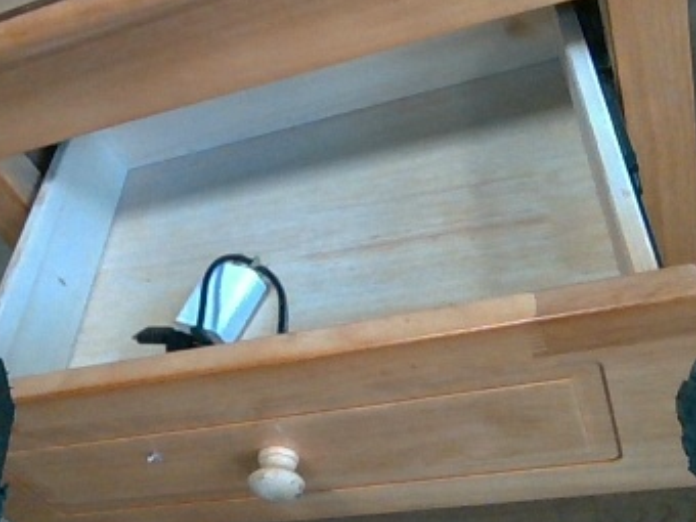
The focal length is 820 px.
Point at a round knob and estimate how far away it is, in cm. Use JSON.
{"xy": [277, 482], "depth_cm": 35.7}
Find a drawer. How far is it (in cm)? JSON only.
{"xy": [492, 344], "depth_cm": 30.2}
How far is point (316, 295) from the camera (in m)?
0.478
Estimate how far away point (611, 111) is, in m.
0.410
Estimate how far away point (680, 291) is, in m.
0.275
